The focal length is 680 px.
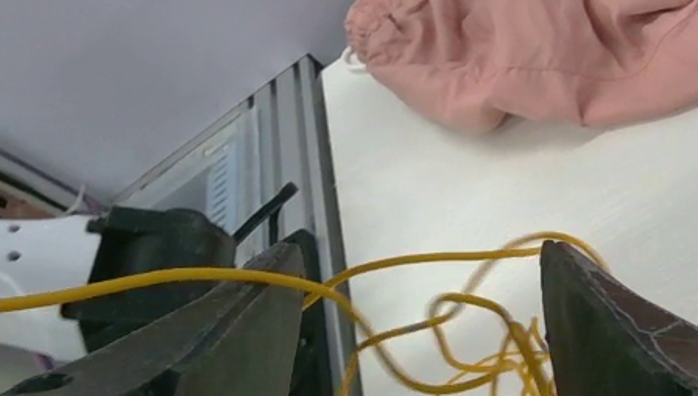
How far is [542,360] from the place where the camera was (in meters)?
0.340

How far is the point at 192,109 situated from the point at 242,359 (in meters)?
0.613

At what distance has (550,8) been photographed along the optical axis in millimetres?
375

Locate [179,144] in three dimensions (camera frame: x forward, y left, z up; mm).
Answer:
(722, 173, 56)

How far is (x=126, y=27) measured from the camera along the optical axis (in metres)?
0.618

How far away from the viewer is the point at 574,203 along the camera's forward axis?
37.1 centimetres

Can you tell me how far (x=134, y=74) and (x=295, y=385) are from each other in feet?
1.199

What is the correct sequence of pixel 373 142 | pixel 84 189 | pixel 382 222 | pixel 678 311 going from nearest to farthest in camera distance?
1. pixel 678 311
2. pixel 382 222
3. pixel 373 142
4. pixel 84 189

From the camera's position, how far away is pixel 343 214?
0.502 metres

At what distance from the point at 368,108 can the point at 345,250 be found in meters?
0.128

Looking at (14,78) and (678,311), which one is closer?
(678,311)

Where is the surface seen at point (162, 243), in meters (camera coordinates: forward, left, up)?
(0.369, 0.096, -0.024)

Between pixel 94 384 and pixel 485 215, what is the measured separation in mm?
352

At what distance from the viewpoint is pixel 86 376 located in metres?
0.080

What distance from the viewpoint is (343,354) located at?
16.98 inches

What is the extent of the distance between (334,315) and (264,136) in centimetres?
22.9

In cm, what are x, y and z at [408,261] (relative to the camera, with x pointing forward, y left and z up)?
(43.4, -4.0, -4.0)

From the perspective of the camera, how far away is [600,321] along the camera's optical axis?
0.313 feet

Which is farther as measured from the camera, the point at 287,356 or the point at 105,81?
the point at 105,81

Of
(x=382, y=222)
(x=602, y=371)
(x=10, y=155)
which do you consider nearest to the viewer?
(x=602, y=371)

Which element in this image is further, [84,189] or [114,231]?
[84,189]

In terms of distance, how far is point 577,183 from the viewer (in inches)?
14.85

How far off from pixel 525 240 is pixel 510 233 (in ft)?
0.044
